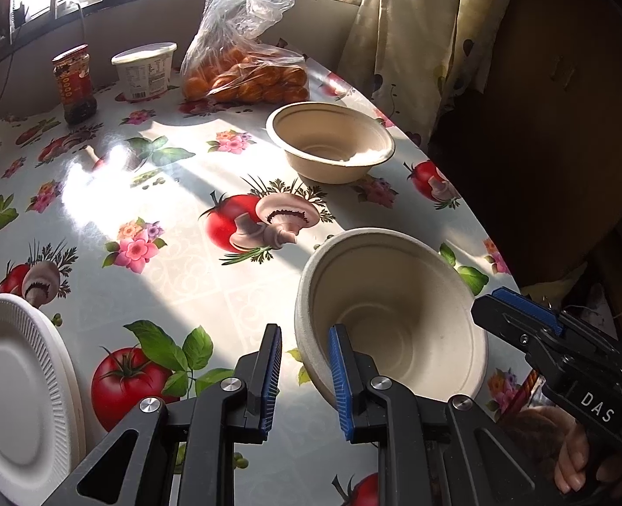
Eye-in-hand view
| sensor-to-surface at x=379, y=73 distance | 18.2 inches. |
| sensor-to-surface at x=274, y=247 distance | 8.6 inches. |
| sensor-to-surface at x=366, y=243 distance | 6.8 inches. |
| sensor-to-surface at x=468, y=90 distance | 27.9 inches. |
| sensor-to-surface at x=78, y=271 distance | 6.4 inches. |
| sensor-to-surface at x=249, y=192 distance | 9.8 inches. |
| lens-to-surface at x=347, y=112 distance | 11.4 inches. |
